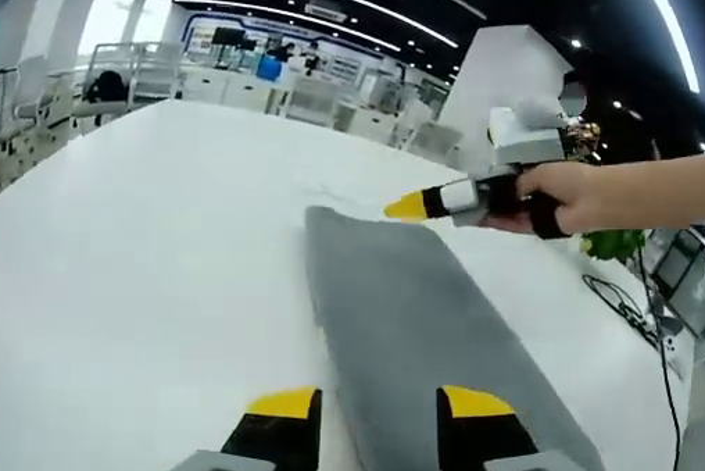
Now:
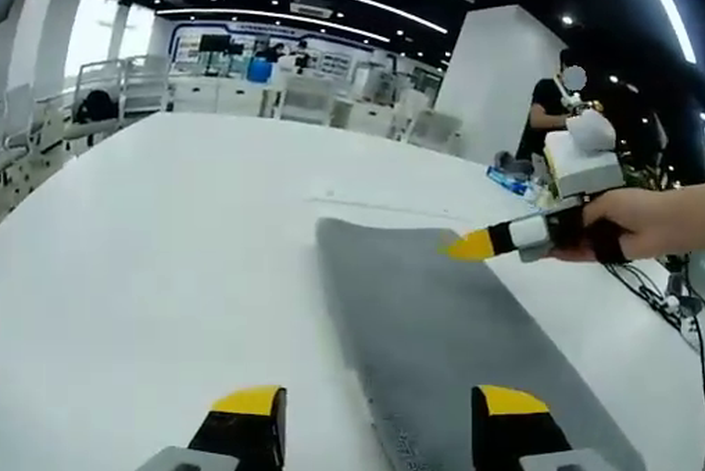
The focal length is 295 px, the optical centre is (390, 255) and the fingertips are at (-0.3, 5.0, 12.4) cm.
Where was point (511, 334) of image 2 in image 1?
[479, 331]
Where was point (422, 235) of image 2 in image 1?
[403, 229]
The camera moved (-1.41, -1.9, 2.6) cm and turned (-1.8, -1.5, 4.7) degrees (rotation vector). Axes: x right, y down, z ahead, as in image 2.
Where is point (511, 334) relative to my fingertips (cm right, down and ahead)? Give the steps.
Same point in image 1: (479, 331)
Lens distortion: too large to triangulate
Depth ≈ 25.4 cm
Right of the camera ≈ 11.3 cm
Down from the camera ≈ 7.3 cm
From the fingertips = (right, down, depth) - fingertips = (11.3, 7.3, 25.4) - (-0.3, 5.0, 12.4) = (11.6, 2.3, 13.0) cm
Between the fingers? no
